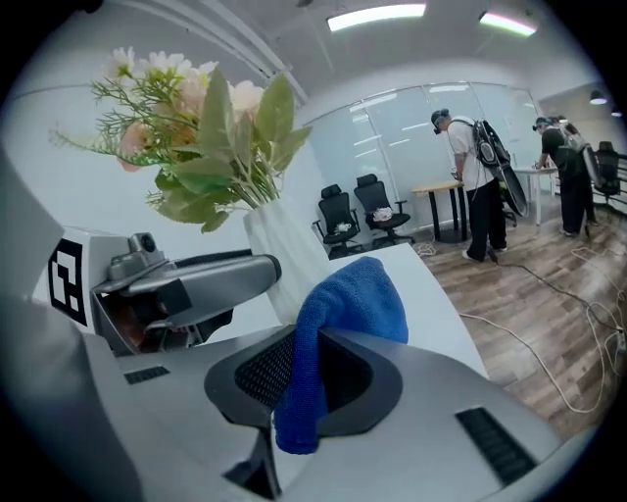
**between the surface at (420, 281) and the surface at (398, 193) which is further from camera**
the surface at (398, 193)

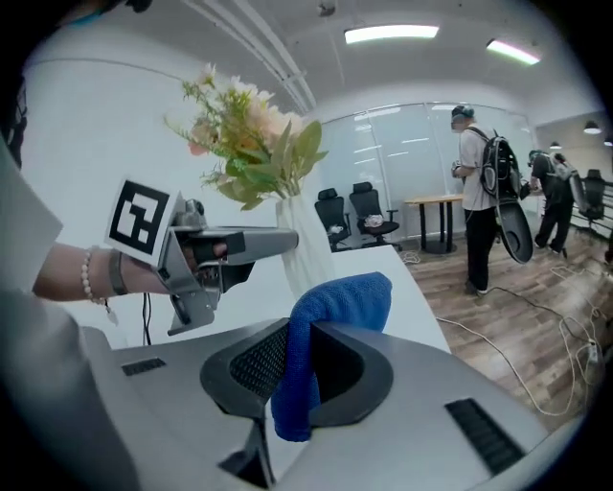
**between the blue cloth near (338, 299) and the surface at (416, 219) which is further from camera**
the surface at (416, 219)

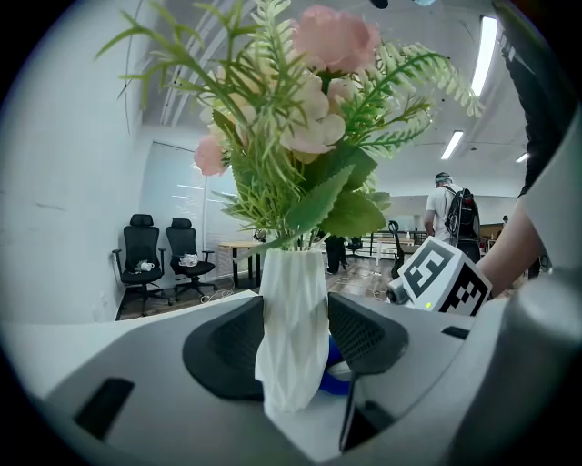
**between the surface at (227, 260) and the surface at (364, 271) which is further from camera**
the surface at (364, 271)

